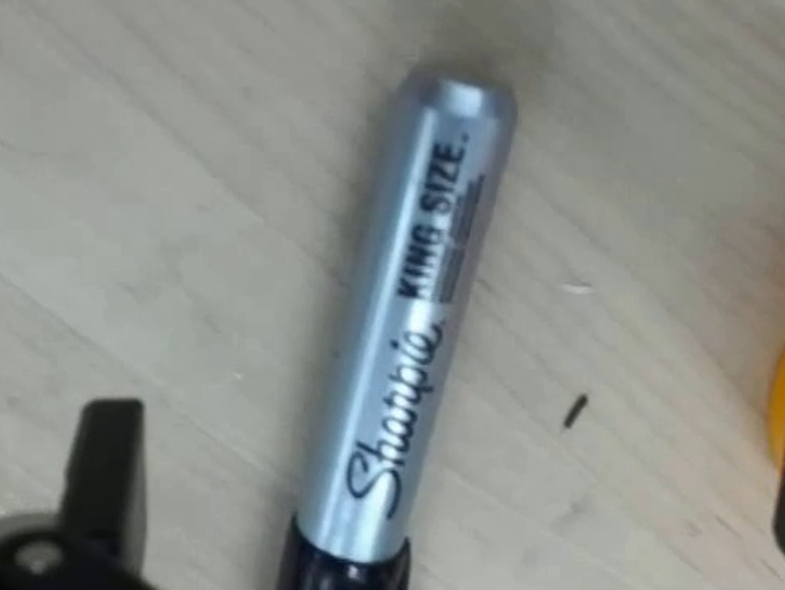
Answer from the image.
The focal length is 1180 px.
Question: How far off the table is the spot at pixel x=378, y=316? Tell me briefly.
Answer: Its height is 0.7 in.

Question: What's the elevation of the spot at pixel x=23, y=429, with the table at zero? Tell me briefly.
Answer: Its height is 0.0 in.

